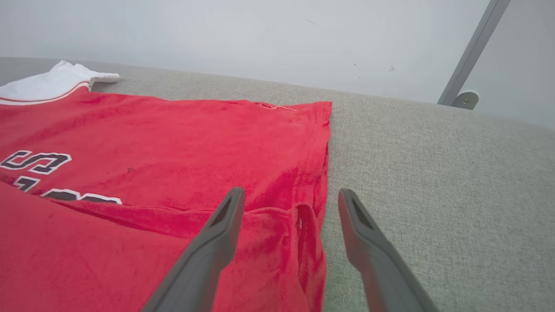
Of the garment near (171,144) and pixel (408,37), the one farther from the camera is pixel (408,37).
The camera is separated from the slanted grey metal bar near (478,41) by 367 mm.
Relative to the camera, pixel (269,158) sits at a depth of 210 mm.
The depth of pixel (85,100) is 275 mm.
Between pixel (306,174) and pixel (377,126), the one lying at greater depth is pixel (377,126).
